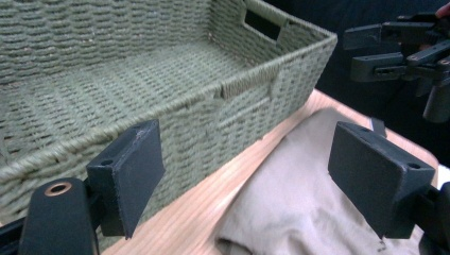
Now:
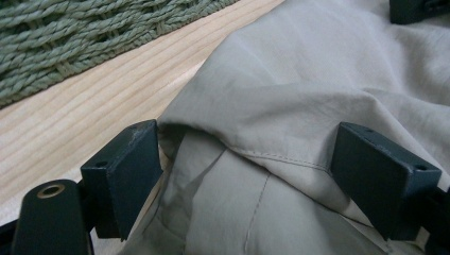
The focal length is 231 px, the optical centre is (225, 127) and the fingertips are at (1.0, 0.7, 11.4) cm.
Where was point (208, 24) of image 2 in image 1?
[230, 168]
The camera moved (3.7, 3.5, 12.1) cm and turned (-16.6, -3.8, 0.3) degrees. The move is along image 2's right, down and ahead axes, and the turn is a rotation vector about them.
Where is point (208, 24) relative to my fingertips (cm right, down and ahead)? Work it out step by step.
In image 1: (230, 168)
Lens distortion: small
Without the rotation = (230, 168) rotated by (16.6, 3.8, -0.3) degrees = (245, 100)
Parallax in y = 100 - 24 = 76 px
Pixels from centre = 100 - 127 = -27 px
Depth = (focal length * move down - pixels from centre * move ahead) / parallax = (231 * 3.5 - (-27) * 12.1) / 76 = (808.5 - (-326.7)) / 76 = 1135.2 / 76 = 14.9 cm
Right of the camera = (x - centre x) * depth / focal length = (208 - 225) * 14.9 / 231 = -1.1 cm
Down from the camera = (y - centre y) * depth / focal length = (24 - 127) * 14.9 / 231 = -6.6 cm
Offset = (right, down, depth) - fingertips = (-1.1, -6.6, 14.9) - (1.0, 0.7, 11.4) = (-2.1, -7.3, 3.5) cm
If I closed now, would that point be between the fingertips? no
